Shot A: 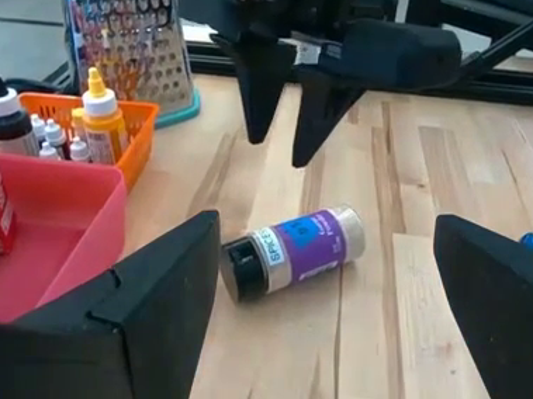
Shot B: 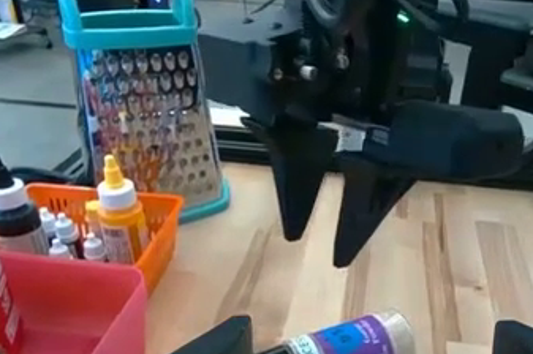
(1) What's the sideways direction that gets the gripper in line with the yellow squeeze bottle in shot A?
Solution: left
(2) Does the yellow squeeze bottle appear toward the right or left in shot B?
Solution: left
